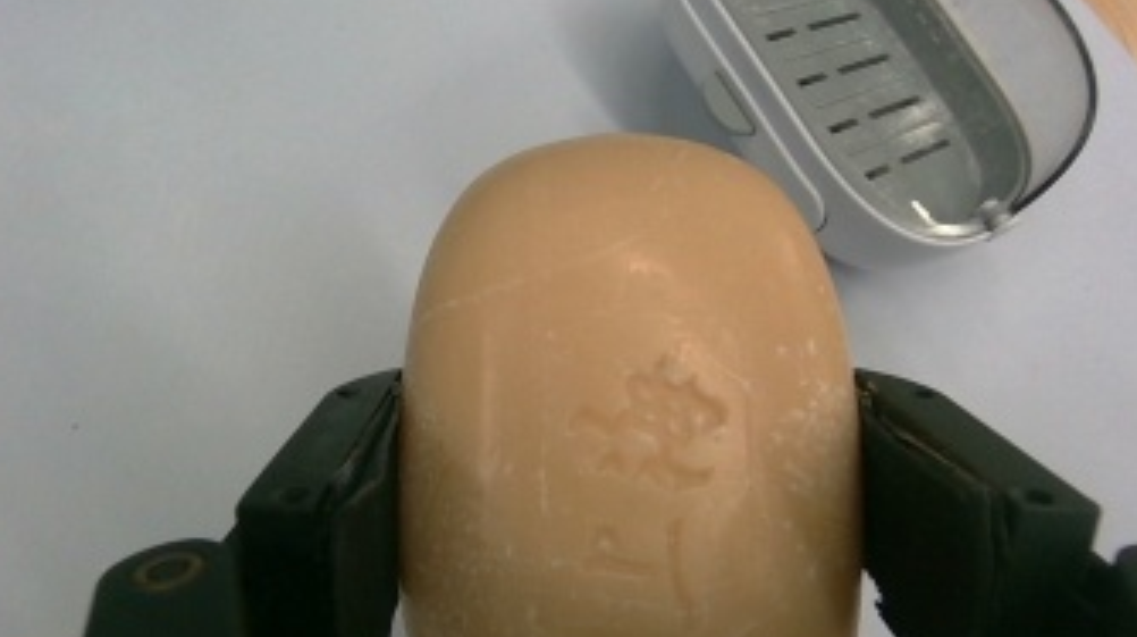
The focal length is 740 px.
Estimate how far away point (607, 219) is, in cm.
8.4
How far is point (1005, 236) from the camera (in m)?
0.251
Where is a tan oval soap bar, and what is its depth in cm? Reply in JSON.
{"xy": [631, 458], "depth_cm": 7.6}
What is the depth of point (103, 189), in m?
0.212
